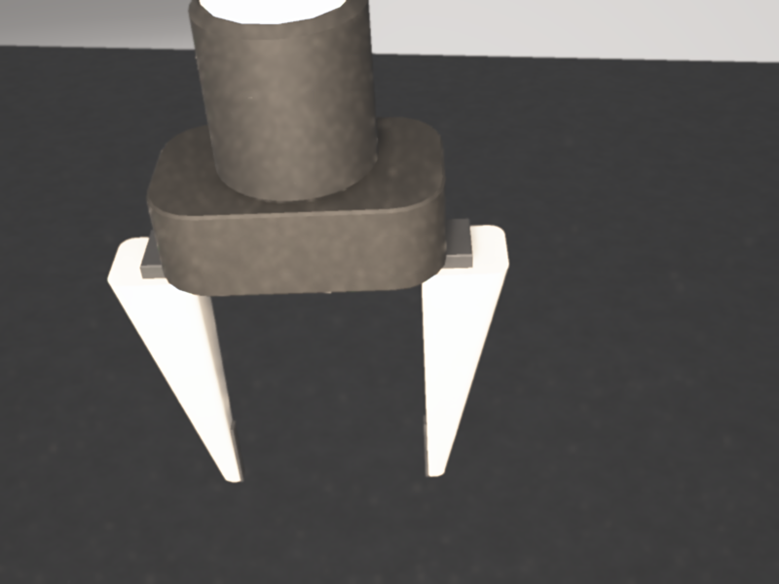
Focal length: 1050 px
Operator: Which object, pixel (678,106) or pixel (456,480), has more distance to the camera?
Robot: That's pixel (678,106).
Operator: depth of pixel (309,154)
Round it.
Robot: It's about 0.3 m away.
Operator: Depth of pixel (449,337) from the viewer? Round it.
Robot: I'd estimate 0.4 m.
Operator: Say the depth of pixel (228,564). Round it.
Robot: I'd estimate 1.8 m.
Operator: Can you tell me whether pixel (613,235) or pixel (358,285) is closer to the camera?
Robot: Pixel (358,285) is closer to the camera.
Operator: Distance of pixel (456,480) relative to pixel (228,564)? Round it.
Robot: Around 0.5 m, point to point.
